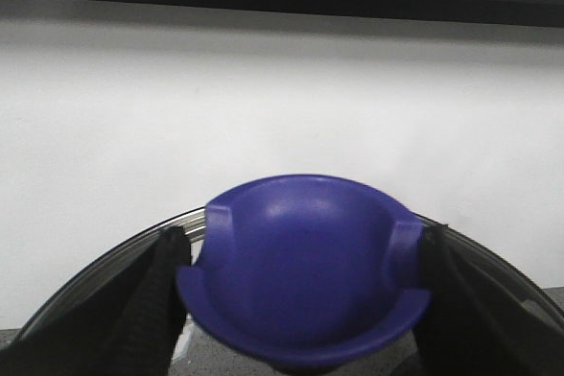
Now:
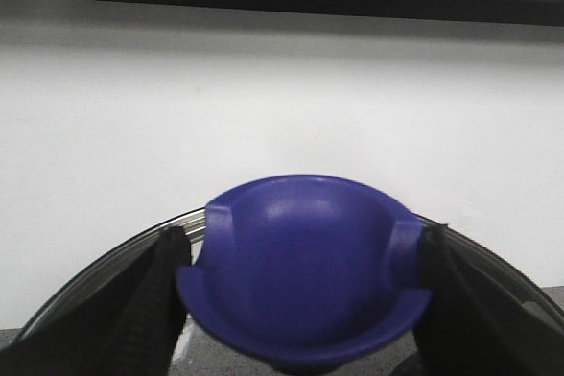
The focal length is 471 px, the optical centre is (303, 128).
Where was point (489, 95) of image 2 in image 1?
[488, 96]
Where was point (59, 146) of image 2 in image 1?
[59, 146]
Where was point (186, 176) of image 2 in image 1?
[186, 176]
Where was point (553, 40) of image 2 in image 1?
[553, 41]
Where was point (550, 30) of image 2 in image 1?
[549, 31]
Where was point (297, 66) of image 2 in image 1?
[297, 67]
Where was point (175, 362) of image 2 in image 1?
[174, 361]
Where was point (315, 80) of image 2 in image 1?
[314, 80]
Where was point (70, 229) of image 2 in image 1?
[69, 229]
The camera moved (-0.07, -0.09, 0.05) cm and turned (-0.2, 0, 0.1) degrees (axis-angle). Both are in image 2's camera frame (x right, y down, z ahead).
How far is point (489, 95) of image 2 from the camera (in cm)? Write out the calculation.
Match in image 1: (488, 96)
Lens distortion: small
Corrected for the turn = (488, 96) rotated by (0.2, 0, -0.1) degrees = (488, 94)
Disparity in x = 488 - 489 = -1 px, too small to triangulate
Estimated depth ≈ 43.2 cm
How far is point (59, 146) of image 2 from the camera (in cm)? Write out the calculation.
Match in image 1: (59, 146)
Lens distortion: small
Corrected for the turn = (59, 146) rotated by (0.2, 0, -0.1) degrees = (59, 145)
Disparity in y = 145 - 146 = -1 px, too small to triangulate
Estimated depth ≈ 36.8 cm
